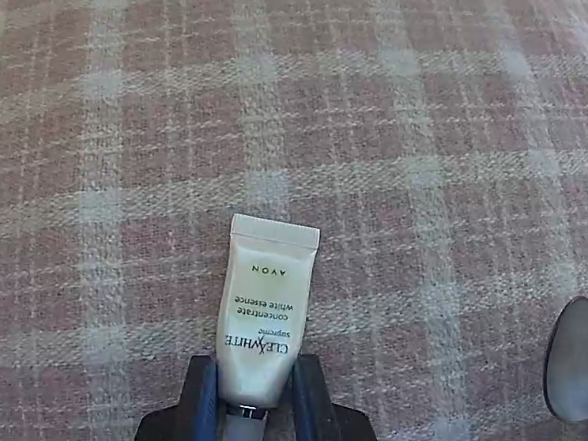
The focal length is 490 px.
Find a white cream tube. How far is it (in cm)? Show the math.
Position in the image: (270, 254)
Edges: (217, 342), (297, 356)
Size in the image = √((297 − 217)² + (356 − 342)²) = 81 px
Actual size ≈ 2.0 cm
Depth = focal length × actual size ÷ size in the image = 490 × 2.0 ÷ 81 = 12.1 cm
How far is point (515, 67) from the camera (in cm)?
14.7
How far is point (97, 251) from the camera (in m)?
0.13
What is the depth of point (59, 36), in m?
0.14
